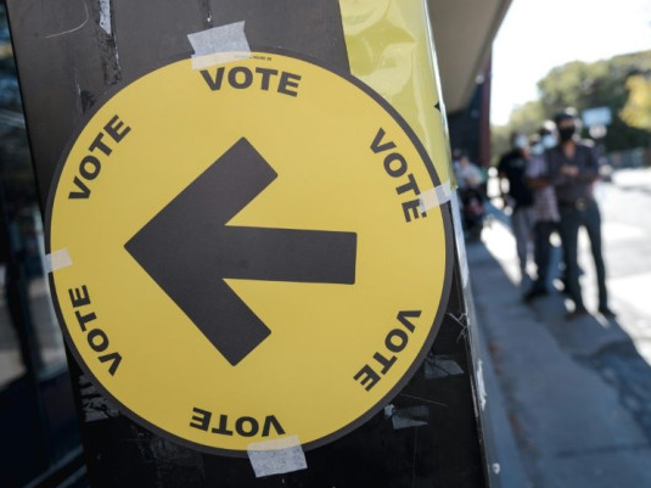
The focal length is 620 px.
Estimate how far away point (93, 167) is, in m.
0.46
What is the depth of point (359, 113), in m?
0.45
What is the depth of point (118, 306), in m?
0.46
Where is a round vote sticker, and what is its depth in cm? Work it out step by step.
Pixel: (247, 250)
Edge pixels: (57, 177), (437, 326)
Size in pixels = √((437 - 57)² + (326 - 177)²) = 408 px
Physical size ≈ 30.1 cm
Depth = focal length · physical size / size in pixels = 620 · 30.1 / 408 = 45.7 cm
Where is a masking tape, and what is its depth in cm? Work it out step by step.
Pixel: (219, 45)
Edge pixels: (191, 56), (246, 38)
Size in pixels = √((246 - 191)² + (56 - 38)²) = 58 px
Physical size ≈ 4.2 cm
Depth = focal length · physical size / size in pixels = 620 · 4.2 / 58 = 44.9 cm
